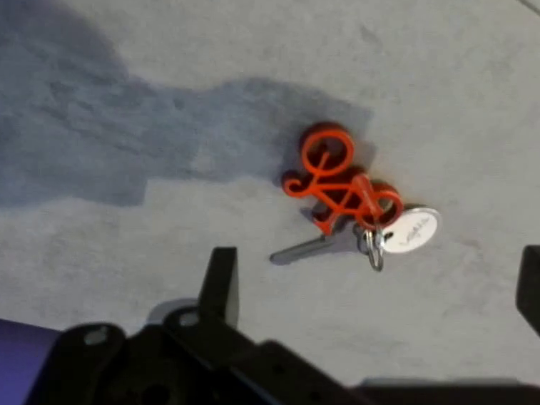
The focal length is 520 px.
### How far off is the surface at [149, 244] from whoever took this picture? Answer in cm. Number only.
22.7

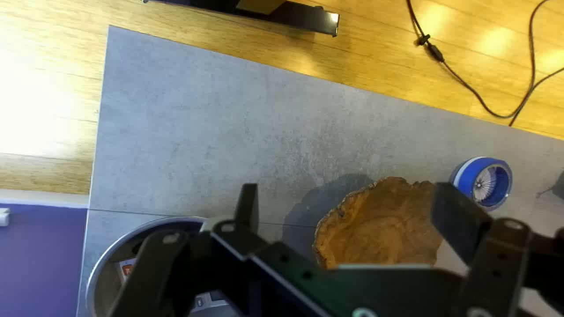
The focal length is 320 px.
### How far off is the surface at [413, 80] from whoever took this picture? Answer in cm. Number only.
148.9

